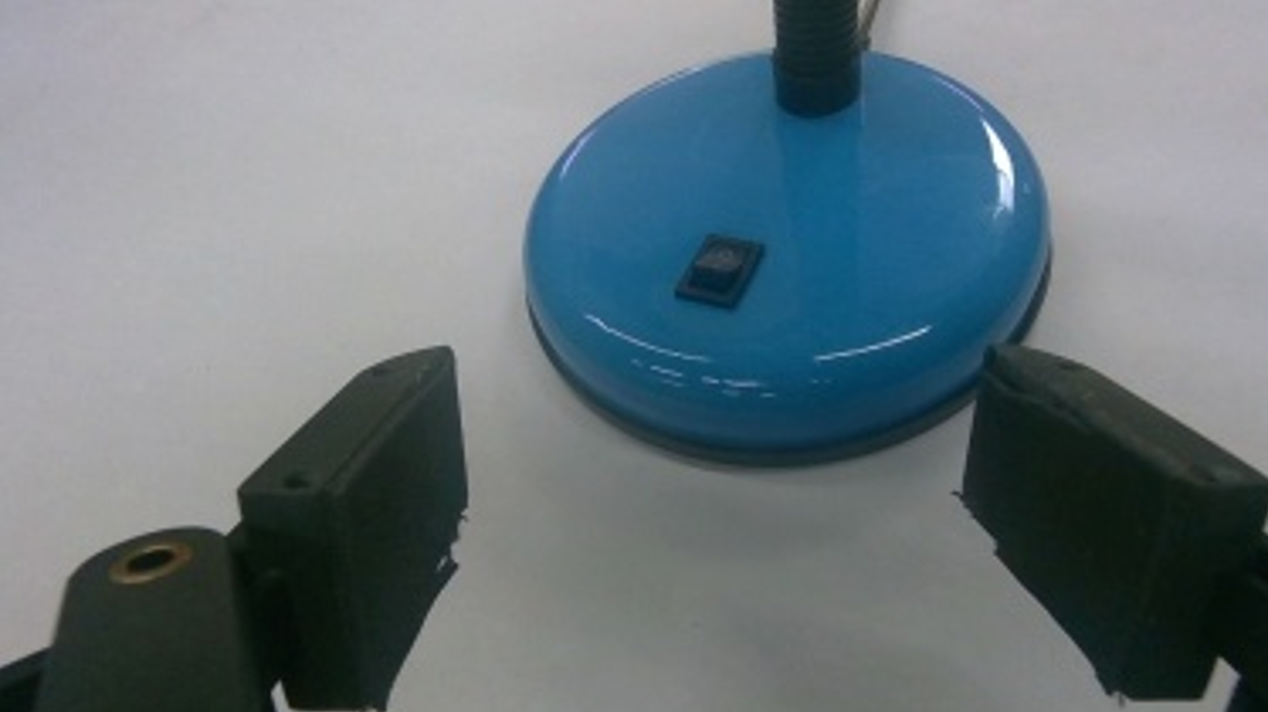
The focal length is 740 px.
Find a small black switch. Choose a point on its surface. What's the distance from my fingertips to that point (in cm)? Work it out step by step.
Where the fingertips would meet: at (721, 442), depth: about 11.2 cm
Small black switch: at (720, 269), depth: about 17.6 cm
Ahead = object depth - fingertip depth = 17.6 - 11.2 = 6.4 cm
Right of the fingertips: about 0.5 cm
Down from the fingertips: about -3.8 cm
Distance = sqrt(ahead^2 + right^2 + down^2) = sqrt(6.4^2 + 0.5^2 + (-3.8)^2) = 7.5 cm
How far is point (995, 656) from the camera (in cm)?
14.4
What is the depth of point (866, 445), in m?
0.172
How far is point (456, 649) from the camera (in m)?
0.162
